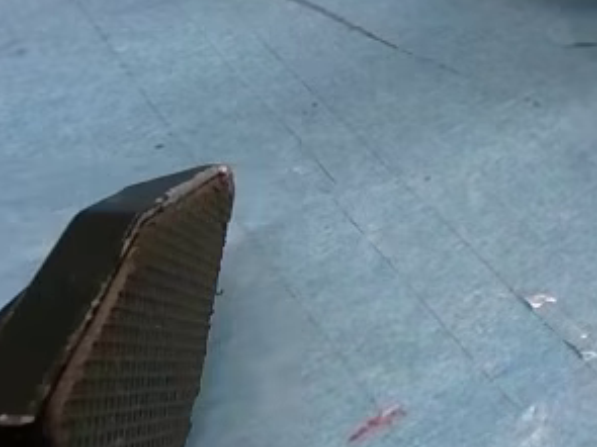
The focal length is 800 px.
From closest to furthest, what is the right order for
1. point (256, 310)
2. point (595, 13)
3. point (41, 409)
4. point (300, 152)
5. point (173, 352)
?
1. point (41, 409)
2. point (173, 352)
3. point (256, 310)
4. point (300, 152)
5. point (595, 13)

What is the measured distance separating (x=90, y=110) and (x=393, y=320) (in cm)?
6.8

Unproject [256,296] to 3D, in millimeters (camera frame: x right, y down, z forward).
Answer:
(-5, 10, 114)

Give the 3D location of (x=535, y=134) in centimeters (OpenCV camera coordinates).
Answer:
(4.0, -1.5, 13.1)

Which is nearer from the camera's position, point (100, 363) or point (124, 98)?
point (100, 363)

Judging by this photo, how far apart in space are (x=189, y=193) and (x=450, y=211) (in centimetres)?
4.4

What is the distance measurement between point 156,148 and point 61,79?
0.03m

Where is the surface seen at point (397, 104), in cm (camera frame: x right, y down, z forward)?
(1.7, -2.1, 13.9)

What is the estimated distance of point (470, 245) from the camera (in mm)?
117

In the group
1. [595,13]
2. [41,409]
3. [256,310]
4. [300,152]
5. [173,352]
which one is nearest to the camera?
[41,409]

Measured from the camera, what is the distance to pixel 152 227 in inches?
3.33

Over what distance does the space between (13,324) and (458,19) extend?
111 mm

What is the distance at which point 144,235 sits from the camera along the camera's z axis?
83 millimetres

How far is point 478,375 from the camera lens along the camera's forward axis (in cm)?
10.3

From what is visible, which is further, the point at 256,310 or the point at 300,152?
the point at 300,152

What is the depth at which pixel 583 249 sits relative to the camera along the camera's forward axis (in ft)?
0.37

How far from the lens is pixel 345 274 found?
0.379 feet

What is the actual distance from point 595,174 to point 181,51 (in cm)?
8.0

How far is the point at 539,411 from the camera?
3.88 inches

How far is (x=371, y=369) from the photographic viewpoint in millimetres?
105

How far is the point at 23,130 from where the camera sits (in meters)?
0.14

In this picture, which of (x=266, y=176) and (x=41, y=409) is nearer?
(x=41, y=409)

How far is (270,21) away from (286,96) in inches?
0.95
